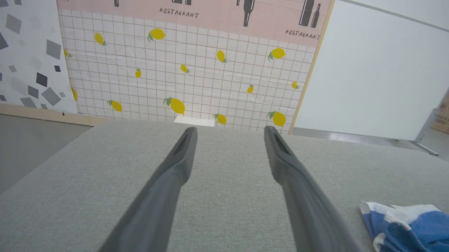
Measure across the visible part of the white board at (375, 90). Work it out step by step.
Actual size ≈ 76.8 cm
Edges: (362, 134), (399, 17)
Size in the image = √((399 - 362)² + (134 - 17)²) = 123 px
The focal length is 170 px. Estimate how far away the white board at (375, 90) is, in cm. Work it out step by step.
Distance = focal length × actual size / size in the image = 170 × 76.8 / 123 = 106.1 cm
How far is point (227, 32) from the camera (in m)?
0.791
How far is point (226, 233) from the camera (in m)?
0.206
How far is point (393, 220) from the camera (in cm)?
20.7
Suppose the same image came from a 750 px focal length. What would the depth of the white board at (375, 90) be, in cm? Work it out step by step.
Distance = focal length × actual size / size in the image = 750 × 76.8 / 123 = 468.3 cm
